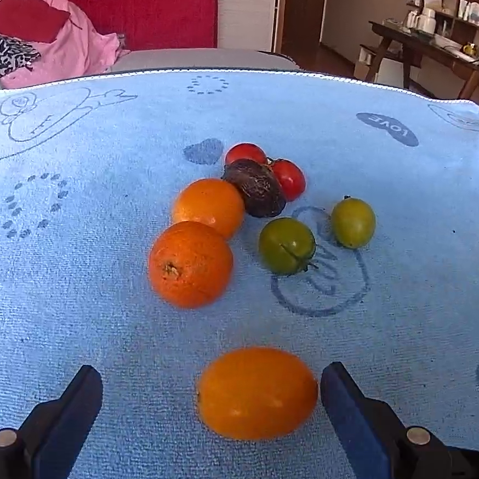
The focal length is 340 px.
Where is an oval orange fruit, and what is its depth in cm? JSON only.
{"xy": [213, 201], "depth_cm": 17.0}
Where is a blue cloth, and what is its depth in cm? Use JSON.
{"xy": [0, 273], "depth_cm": 16.6}
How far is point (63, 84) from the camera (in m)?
0.355
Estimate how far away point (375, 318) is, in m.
0.161
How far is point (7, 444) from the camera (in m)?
0.064
